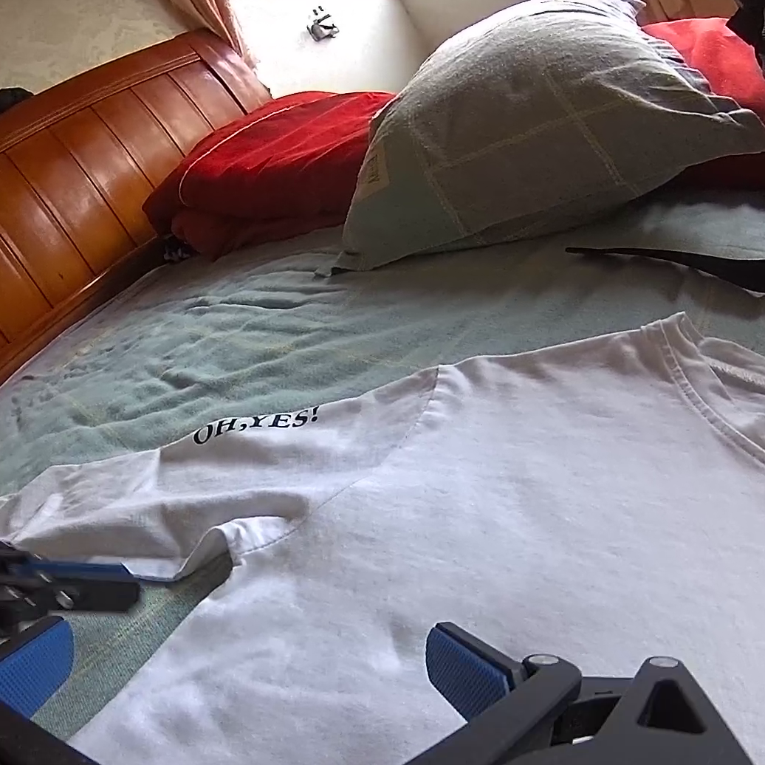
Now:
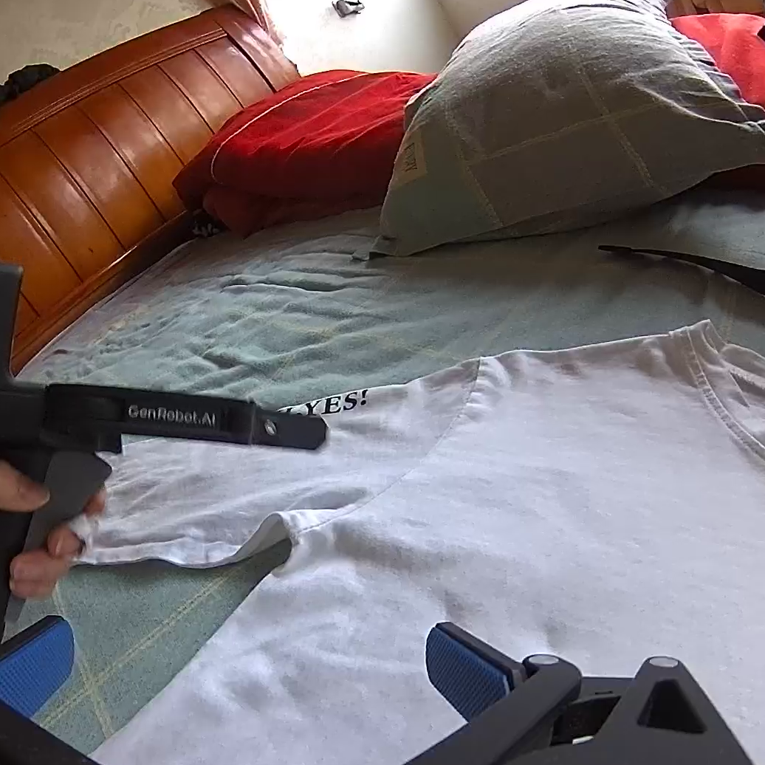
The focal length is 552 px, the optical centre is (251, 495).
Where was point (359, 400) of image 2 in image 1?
[310, 417]
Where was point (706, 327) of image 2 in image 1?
[681, 319]
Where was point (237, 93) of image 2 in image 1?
[209, 117]
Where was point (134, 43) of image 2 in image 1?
[109, 66]
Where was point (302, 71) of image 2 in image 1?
[274, 95]
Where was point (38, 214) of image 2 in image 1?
[8, 239]
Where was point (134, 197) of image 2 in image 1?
[104, 222]
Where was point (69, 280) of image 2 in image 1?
[39, 305]
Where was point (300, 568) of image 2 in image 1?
[239, 591]
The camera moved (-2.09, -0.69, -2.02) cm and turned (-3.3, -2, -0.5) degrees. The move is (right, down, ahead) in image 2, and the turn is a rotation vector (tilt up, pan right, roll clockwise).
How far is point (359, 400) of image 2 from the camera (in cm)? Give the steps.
Same point in image 1: (310, 417)
Lens distortion: small
Corrected for the turn = (310, 417) rotated by (3.3, 2, 0.5) degrees = (331, 384)
Disparity in x = 331 - 359 = -28 px
Pixels from centre = 331 - 251 = 80 px
Depth = (focal length * move right - pixels from centre * move ahead) / disparity = (552 * (-2.09) - 80 * (-2.02)) / (-28) = (-1153.68 - (-161.6)) / (-28) = -992.08 / (-28) = 35.4 cm
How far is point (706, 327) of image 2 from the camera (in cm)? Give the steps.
Same point in image 1: (681, 319)
Lens distortion: too large to triangulate
Depth by eye ≈ 20.7 cm
